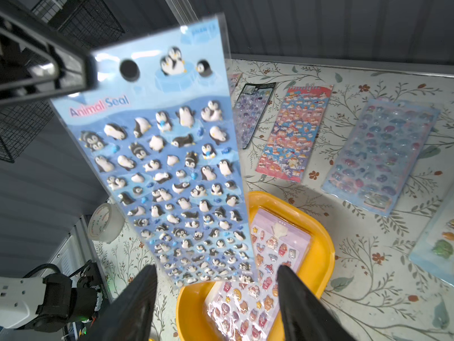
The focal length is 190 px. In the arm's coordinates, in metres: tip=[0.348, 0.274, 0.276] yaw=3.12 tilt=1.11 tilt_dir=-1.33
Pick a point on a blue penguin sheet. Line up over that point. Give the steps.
Blue penguin sheet: pixel (149, 126)
Going straight down, the gripper lands at: (298, 294)
Gap right in the picture ≈ -0.017 m
Gap up in the picture ≈ 0.063 m
Picture right, in the arm's axes = (cos(yaw), sin(yaw)) = (cos(3.12), sin(3.12)) = (-1.000, 0.022)
Picture up, in the arm's axes = (-sin(yaw), cos(yaw)) = (-0.022, -1.000)
Move = gap right × picture right + gap up × picture up = -0.017 × (-1.000, 0.022) + 0.063 × (-0.022, -1.000) = (0.016, -0.063) m
Target = tip + move = (0.348, 0.274) + (0.016, -0.063) = (0.364, 0.211) m
Length of the move = √(0.016² + (-0.063)²) = 0.065 m
Lined up to begin with (within 0.02 m)? 0.065 ≥ 0.02, so no
